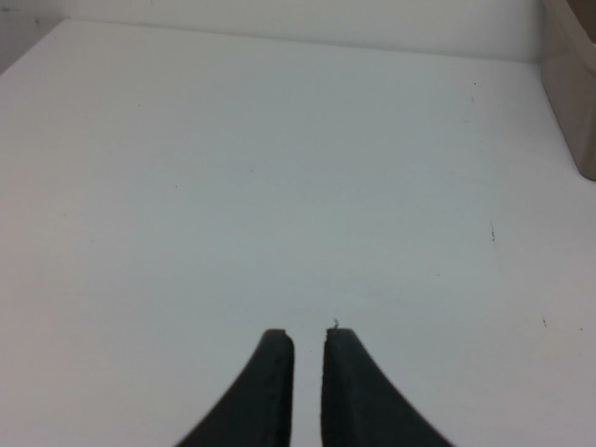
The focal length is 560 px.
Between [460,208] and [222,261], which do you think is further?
[460,208]

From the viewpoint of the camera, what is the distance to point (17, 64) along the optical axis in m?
0.492

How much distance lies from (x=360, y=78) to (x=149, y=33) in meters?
0.214

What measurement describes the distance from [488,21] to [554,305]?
1.043ft

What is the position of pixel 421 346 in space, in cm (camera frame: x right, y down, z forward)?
(6.4, 6.3, 28.9)

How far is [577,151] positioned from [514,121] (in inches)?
2.67

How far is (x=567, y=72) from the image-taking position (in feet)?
1.386

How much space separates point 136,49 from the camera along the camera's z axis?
0.526 metres

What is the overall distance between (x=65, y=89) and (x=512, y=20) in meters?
0.401

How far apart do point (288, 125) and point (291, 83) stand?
0.069 meters

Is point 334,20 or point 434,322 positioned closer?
point 434,322

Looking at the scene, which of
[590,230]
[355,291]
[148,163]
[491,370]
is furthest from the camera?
[148,163]

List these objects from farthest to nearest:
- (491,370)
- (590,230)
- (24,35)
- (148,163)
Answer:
(24,35) > (148,163) > (590,230) > (491,370)

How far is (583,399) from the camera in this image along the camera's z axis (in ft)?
0.886

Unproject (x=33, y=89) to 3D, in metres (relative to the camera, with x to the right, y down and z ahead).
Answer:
(-0.216, -0.110, 0.462)

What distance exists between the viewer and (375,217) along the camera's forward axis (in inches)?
14.31

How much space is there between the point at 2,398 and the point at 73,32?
399mm

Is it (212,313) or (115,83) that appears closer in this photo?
(212,313)

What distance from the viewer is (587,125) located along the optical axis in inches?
14.99

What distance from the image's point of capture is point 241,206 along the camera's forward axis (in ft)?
1.198

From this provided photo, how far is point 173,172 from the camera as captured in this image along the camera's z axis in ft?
1.275

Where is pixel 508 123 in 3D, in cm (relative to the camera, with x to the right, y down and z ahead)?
(17.1, -8.2, 45.9)

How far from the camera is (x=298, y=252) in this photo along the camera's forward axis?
1.101 ft
